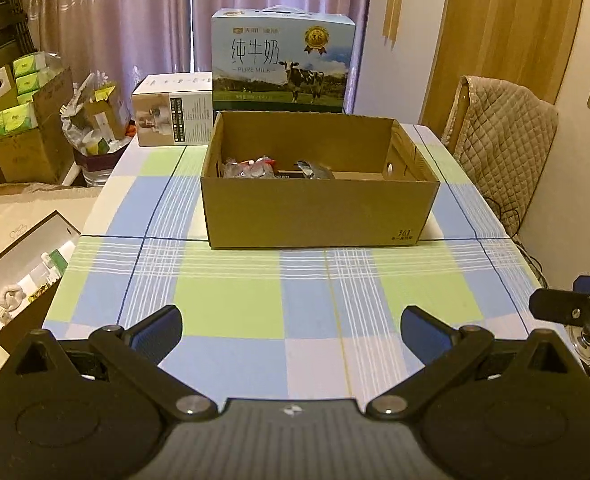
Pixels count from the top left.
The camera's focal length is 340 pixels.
Along the camera's viewing axis, the spot at (486, 122) is 31.8 inches out.
The spot at (95, 217) has a depth from the camera of 20.6 inches.
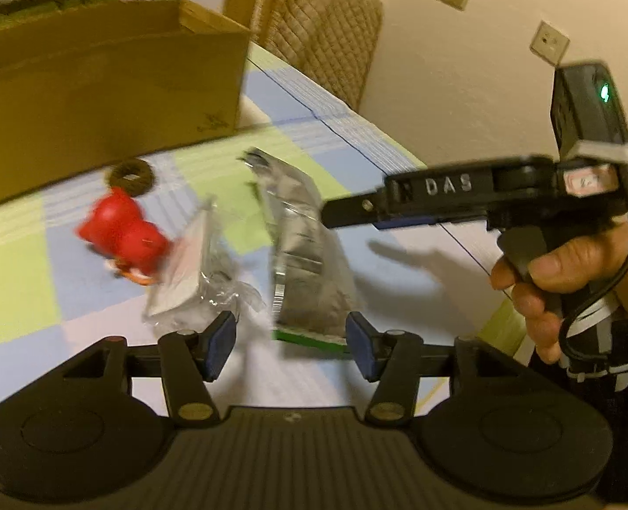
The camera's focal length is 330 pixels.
Along the camera's viewing axis, the spot at (225, 58) is 10.5 inches out.
The spot at (248, 187) has a depth from the camera of 12.2 inches.
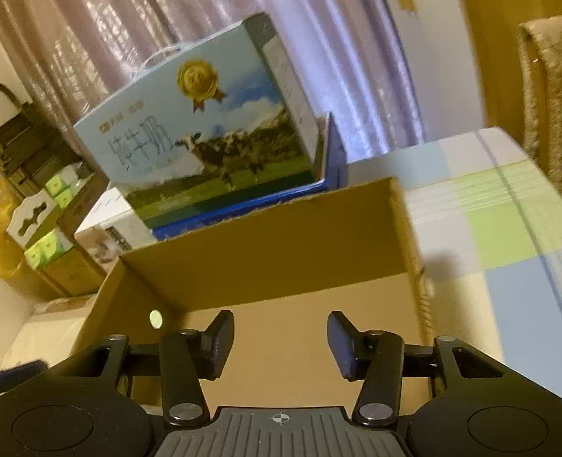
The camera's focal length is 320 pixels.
Along the camera's viewing axis, the spot at (332, 125) is 19.7 inches out.
The spot at (142, 289) has a depth from the camera of 15.4 inches.
